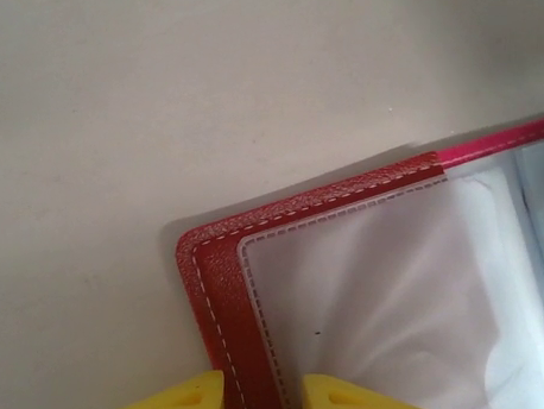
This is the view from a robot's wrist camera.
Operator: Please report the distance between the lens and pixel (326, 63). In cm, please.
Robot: 10.2 centimetres
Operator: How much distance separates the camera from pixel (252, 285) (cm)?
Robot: 9.4 centimetres
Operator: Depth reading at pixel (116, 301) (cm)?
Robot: 9.0 centimetres
